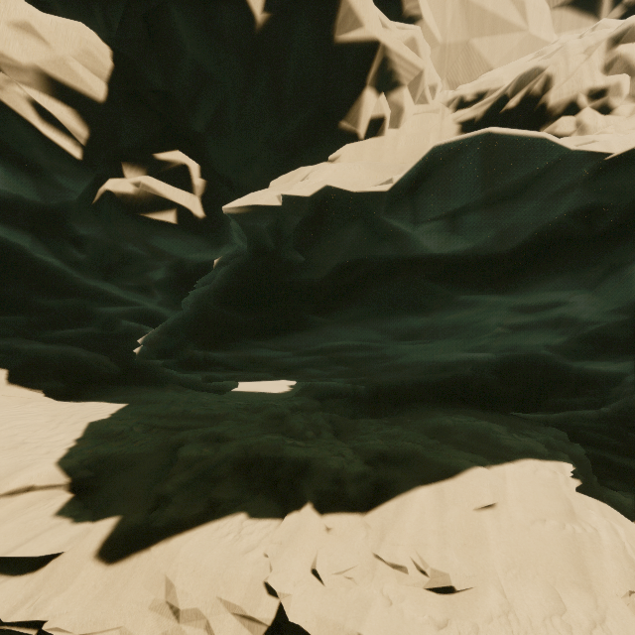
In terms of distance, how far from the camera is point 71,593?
514cm

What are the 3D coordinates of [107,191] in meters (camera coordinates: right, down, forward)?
(-6.09, -3.64, 9.21)

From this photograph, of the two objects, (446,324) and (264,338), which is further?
(446,324)

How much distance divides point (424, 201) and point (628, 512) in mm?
10592

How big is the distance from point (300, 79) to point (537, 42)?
13517mm

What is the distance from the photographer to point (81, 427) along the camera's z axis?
31.8 feet

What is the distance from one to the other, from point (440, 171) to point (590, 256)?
3.45m

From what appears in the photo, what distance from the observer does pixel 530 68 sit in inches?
326

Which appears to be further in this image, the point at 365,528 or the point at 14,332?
the point at 14,332

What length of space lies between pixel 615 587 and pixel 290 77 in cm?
1254

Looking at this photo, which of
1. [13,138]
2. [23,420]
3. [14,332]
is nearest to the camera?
[13,138]

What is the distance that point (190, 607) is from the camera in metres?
4.77

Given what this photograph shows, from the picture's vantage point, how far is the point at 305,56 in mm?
8578

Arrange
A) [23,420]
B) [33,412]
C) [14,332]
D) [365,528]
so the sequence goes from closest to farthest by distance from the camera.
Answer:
[365,528] < [23,420] < [33,412] < [14,332]

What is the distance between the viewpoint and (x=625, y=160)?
402 centimetres

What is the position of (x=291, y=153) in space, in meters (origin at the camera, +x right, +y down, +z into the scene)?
(-0.81, -5.08, 9.82)

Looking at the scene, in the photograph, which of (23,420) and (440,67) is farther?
(440,67)

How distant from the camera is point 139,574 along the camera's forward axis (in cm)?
534

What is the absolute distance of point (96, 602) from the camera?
16.6 ft

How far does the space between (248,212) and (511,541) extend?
23.5 ft

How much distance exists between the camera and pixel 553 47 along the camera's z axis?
10734mm

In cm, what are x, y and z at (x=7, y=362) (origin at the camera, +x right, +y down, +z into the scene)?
(-1170, 170, 1198)

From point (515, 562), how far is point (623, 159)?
19.8 feet
